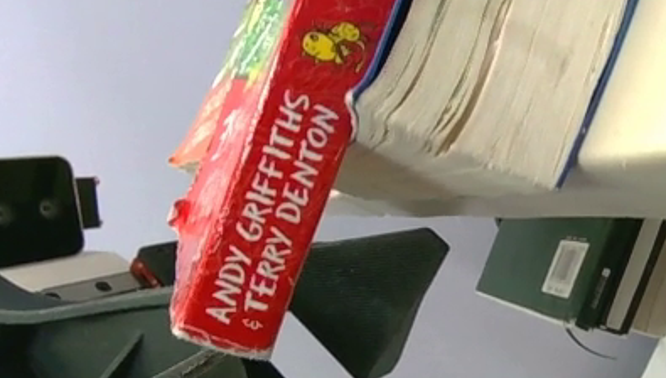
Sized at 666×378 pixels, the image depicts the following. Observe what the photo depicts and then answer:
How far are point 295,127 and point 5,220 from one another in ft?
0.73

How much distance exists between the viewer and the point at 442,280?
730mm

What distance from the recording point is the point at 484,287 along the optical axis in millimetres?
485

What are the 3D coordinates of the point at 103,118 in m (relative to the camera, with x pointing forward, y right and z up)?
(0.682, -0.188, 0.056)

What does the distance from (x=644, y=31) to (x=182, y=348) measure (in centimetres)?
14.4

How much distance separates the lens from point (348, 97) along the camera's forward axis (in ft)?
0.37

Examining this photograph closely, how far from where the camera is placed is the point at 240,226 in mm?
120

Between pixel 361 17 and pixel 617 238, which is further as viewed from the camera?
pixel 617 238

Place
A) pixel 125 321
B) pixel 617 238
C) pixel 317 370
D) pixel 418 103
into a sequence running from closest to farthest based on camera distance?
pixel 418 103 < pixel 125 321 < pixel 617 238 < pixel 317 370

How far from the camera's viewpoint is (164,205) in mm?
695

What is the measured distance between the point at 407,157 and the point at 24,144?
24.32 inches

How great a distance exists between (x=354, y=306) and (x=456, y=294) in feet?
1.51

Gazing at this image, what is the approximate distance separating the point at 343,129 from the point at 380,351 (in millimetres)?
187

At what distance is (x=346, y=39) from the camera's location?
11.3 cm

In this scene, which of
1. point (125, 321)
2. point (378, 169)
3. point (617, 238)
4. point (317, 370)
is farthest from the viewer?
point (317, 370)

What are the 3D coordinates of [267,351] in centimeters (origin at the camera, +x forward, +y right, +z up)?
(12.8, -1.1, -2.8)

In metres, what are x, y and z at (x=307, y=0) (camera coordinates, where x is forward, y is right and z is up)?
(0.113, -0.003, 0.027)

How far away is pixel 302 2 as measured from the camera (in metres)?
0.11

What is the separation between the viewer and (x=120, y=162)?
68.7 centimetres

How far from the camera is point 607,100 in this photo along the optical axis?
4.17 inches

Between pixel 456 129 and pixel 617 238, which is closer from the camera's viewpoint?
pixel 456 129

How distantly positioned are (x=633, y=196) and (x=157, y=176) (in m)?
0.61
